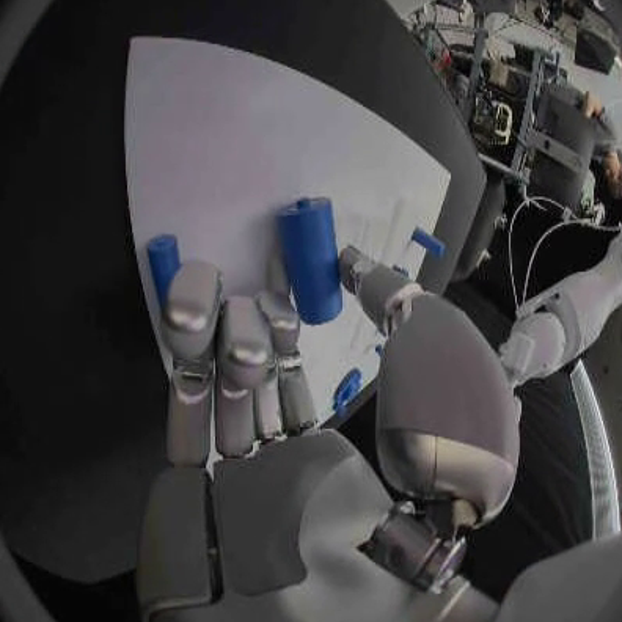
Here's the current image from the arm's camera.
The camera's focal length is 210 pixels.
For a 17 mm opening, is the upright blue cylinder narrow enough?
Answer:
no
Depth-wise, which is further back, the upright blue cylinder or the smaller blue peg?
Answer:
The upright blue cylinder lies farther out.
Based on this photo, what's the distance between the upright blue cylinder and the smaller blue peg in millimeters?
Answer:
Somewhere around 76 mm.
